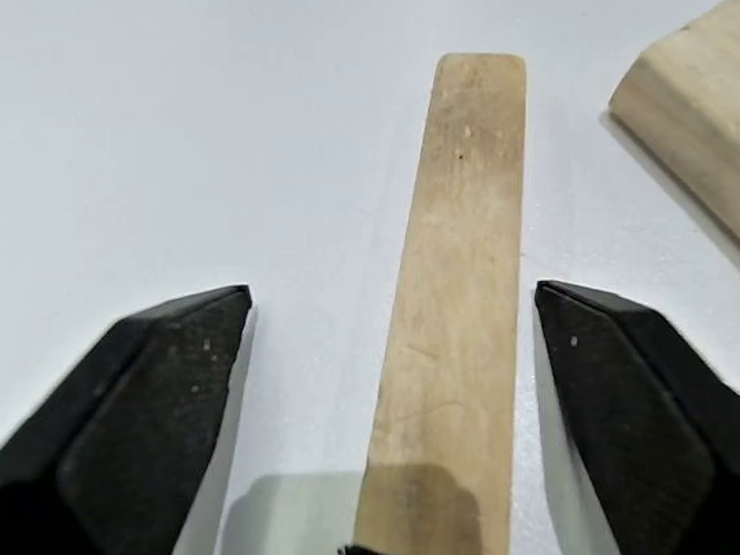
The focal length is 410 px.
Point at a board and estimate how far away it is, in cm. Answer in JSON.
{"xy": [435, 488], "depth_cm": 7.2}
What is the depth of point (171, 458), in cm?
6.8
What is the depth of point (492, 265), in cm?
9.6
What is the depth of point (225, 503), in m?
0.087
